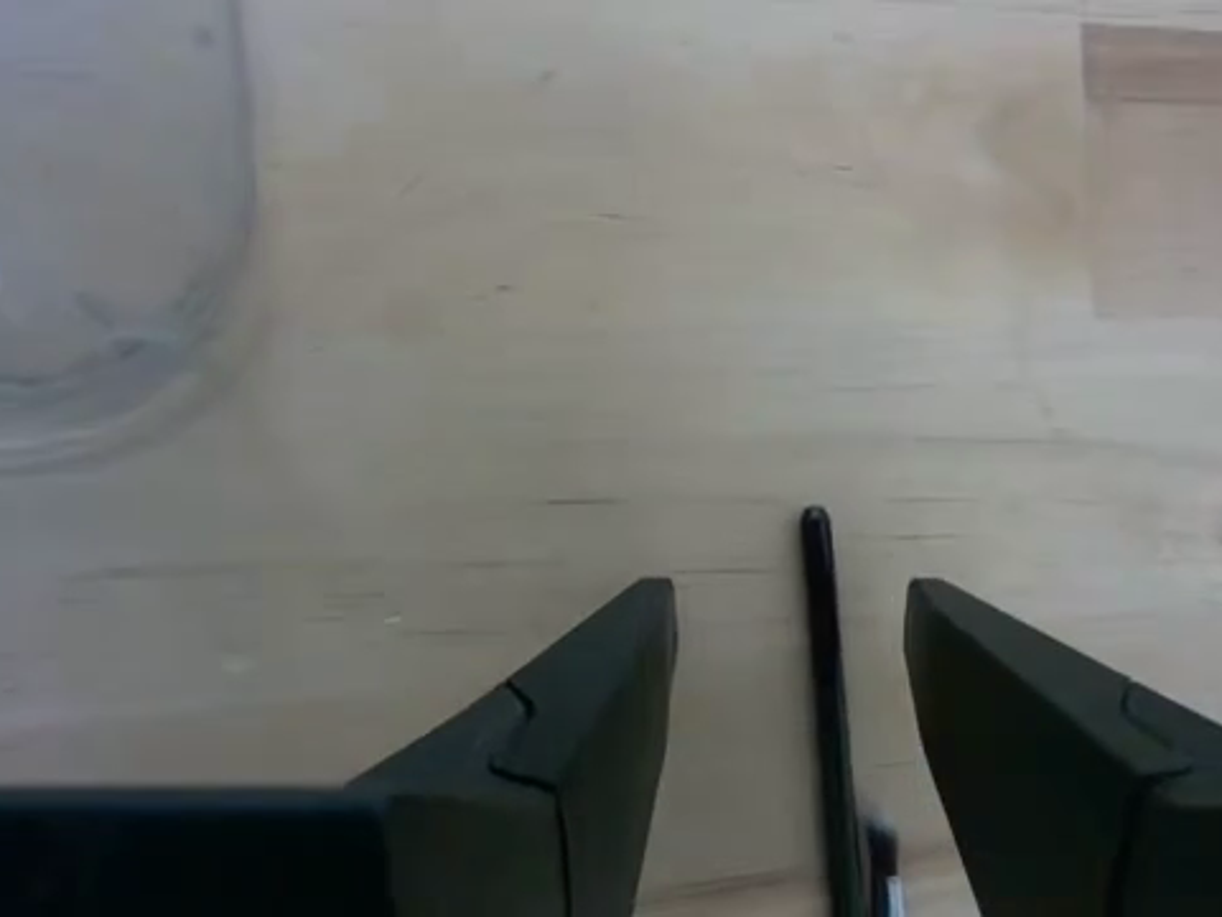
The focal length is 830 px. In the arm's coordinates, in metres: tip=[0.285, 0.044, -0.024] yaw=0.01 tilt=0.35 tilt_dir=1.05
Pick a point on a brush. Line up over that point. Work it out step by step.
Brush: pixel (823, 668)
Where the gripper would land: (793, 609)
Gap right in the image ~ 0.004 m
Gap up in the image ~ -0.008 m
Image right, in the arm's axes = (cos(yaw), sin(yaw)) = (cos(0.01), sin(0.01)) = (1.000, 0.010)
Image up, in the arm's axes = (-sin(yaw), cos(yaw)) = (-0.010, 1.000)
Move = gap right * image right + gap up * image up = 0.004 * (1.000, 0.010) + (-0.008) * (-0.010, 1.000) = (0.004, -0.008) m
Target = tip + move = (0.285, 0.044) + (0.004, -0.008) = (0.289, 0.036) m
Distance to move = sqrt(0.004**2 + (-0.008)**2) = 0.009 m
Lined up to begin with (within 0.02 m)? 0.009 < 0.02, so yes
